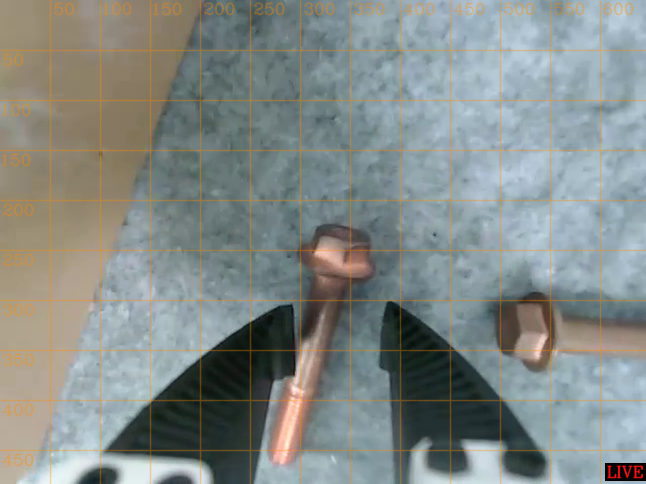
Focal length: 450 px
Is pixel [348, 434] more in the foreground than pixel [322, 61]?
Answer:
no
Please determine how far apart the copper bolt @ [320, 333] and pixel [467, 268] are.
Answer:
44 millimetres
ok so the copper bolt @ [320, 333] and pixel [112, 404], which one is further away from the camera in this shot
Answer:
pixel [112, 404]
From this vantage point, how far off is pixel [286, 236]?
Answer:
130 millimetres
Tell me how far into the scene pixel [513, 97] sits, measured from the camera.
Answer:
117 millimetres
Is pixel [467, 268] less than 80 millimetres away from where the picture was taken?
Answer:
no
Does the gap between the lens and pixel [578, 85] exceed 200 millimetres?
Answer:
no
